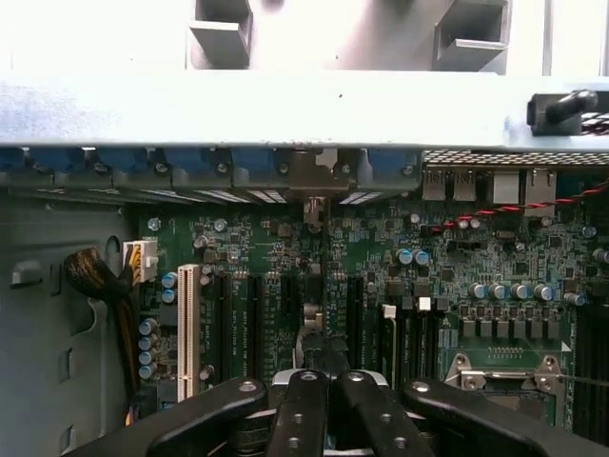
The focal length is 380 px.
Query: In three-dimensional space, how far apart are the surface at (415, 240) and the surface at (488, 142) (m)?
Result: Close to 0.154 m.
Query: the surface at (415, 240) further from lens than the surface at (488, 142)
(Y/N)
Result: Y
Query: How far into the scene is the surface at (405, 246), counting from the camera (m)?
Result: The depth is 0.232 m.
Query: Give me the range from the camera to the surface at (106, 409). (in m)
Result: The camera is 0.211 m from the surface at (106, 409).
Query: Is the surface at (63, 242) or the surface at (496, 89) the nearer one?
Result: Looks like the surface at (496, 89).
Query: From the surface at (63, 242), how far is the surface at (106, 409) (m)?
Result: Looks like 0.104 m.
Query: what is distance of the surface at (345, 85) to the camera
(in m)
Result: Estimated at 0.082 m.
